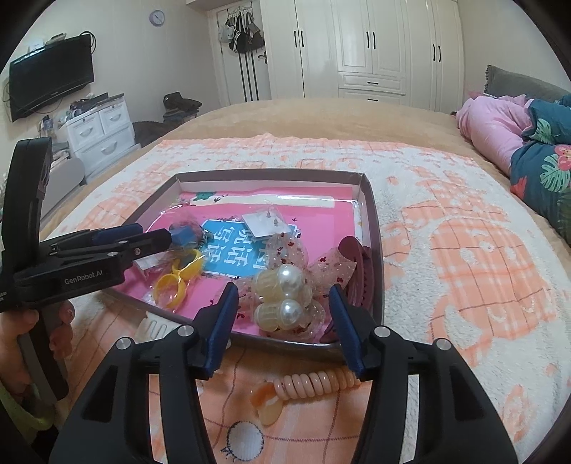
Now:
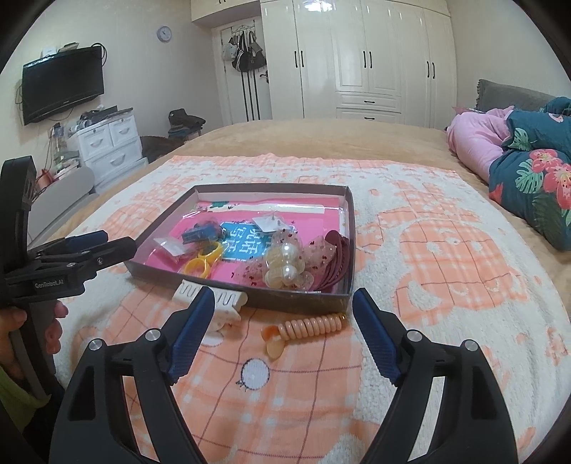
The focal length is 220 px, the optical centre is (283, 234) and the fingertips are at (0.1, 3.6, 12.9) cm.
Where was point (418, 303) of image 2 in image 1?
[457, 339]
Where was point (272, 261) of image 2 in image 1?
[264, 293]
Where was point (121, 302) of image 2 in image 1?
[89, 326]
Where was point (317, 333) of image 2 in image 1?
[327, 390]
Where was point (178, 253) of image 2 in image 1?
[148, 265]
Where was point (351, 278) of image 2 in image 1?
[379, 307]
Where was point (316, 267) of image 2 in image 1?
[328, 295]
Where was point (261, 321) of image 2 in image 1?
[252, 369]
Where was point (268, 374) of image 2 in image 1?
[262, 442]
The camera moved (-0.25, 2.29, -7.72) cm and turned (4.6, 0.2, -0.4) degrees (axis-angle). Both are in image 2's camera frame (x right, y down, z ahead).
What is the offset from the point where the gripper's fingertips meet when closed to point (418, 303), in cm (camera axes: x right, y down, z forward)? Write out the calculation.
Match in image 1: (457, 339)
Lens distortion: too large to triangulate
Depth ≈ 19.3 cm
Right of the camera ≈ 14.4 cm
Down from the camera ≈ 7.3 cm
Offset = (right, down, depth) - fingertips = (14.4, 7.3, 19.3) - (0.1, 3.6, 12.9) = (14.3, 3.7, 6.4) cm
Between the fingers? no
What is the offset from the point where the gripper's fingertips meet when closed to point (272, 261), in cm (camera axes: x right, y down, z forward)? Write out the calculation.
Match in image 1: (264, 293)
Lens distortion: small
With the camera's turn undone = (264, 293) rotated by (-4.6, -0.2, 0.4) degrees = (262, 312)
Parallax in y = 312 - 261 = 51 px
Pixels from centre = 312 - 234 = 78 px
Depth = (focal length * move down - pixels from centre * move ahead) / parallax = (220 * 2.29 - 78 * (-7.72)) / 51 = (503.8 - (-602.16)) / 51 = 1105.96 / 51 = 21.7 cm
Right of the camera = (x - centre x) * depth / focal length = (272 - 283) * 21.7 / 220 = -1.1 cm
Down from the camera = (y - centre y) * depth / focal length = (261 - 234) * 21.7 / 220 = 2.7 cm
Offset = (right, down, depth) - fingertips = (-1.1, 2.7, 21.7) - (0.1, 3.6, 12.9) = (-1.2, -0.9, 8.8) cm
Between the fingers? no
